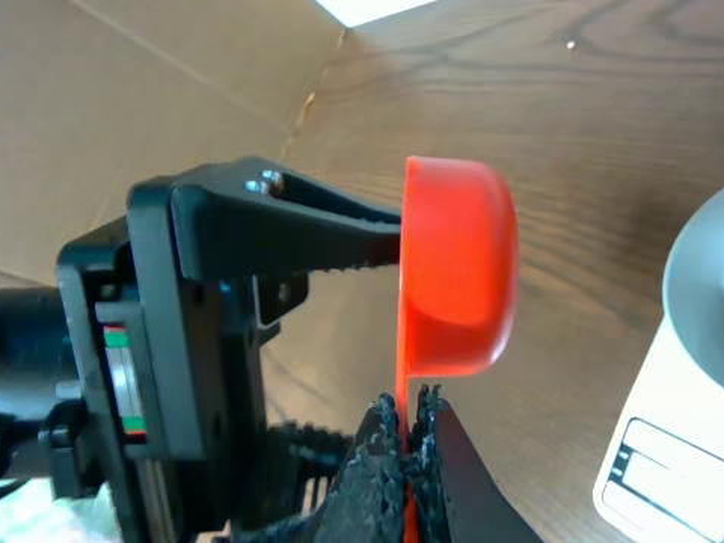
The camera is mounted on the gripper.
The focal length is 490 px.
which one is more distant the surface at (656,282) or the surface at (320,139)
=> the surface at (320,139)
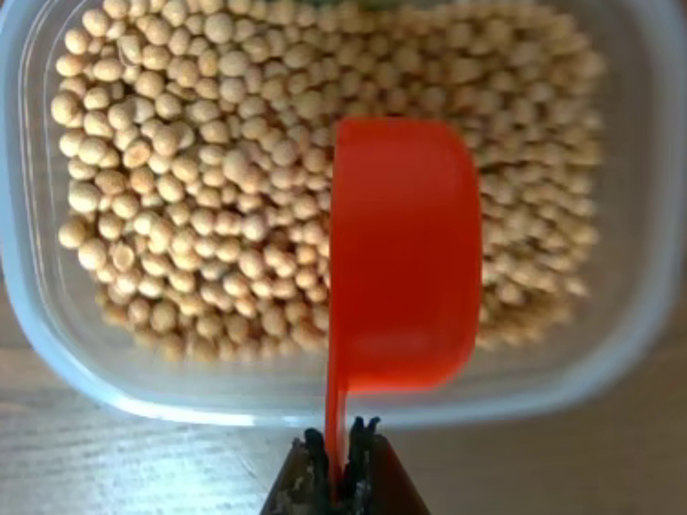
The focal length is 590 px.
which one is more distant the surface at (198,61) or the surface at (662,325)
=> the surface at (662,325)
